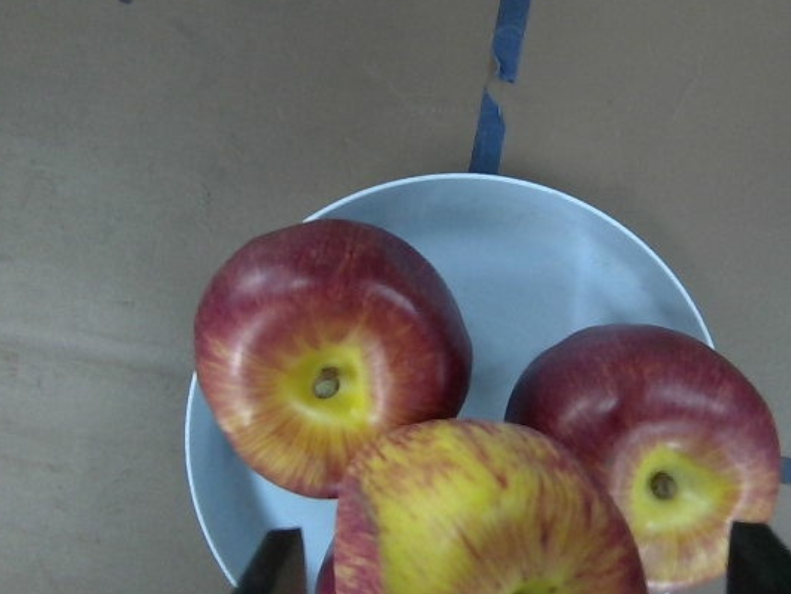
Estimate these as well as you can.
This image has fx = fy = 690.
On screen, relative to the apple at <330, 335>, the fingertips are lower.
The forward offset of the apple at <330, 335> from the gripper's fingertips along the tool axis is 2cm.
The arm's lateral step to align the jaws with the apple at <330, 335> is 4cm to the left.
